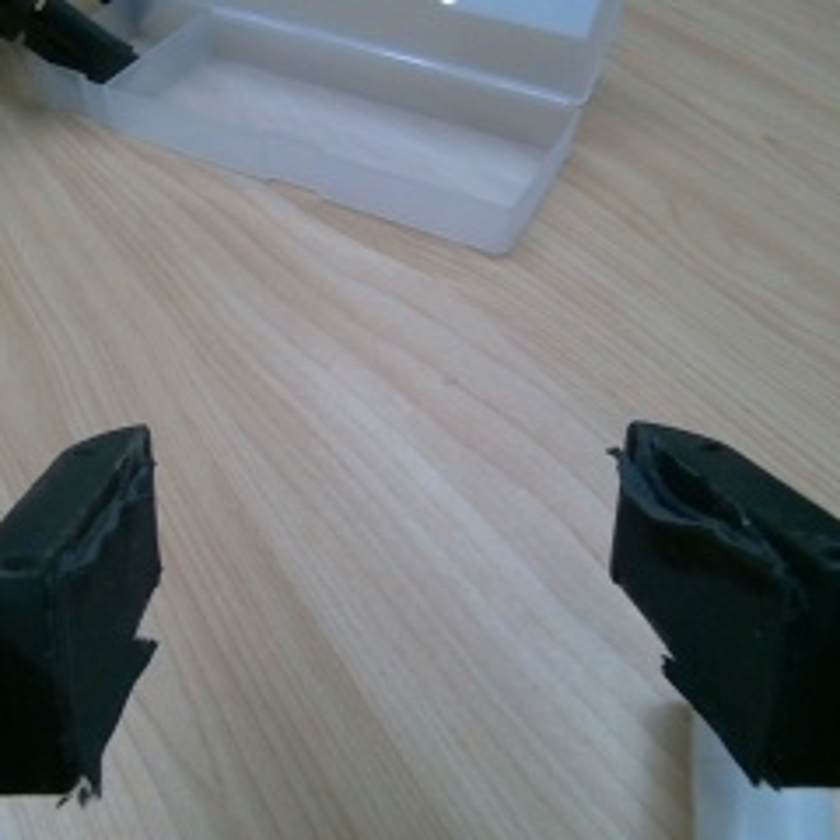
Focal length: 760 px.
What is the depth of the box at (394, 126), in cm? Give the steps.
Actual size ≈ 18.2 cm
Edges: (113, 126), (575, 126)
Apparent size = 575 - 113 = 462 px
Depth = focal length × actual size / apparent size = 760 × 18.2 / 462 = 29.9 cm
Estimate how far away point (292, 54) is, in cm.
32.7
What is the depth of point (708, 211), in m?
0.273
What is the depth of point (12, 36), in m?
0.293
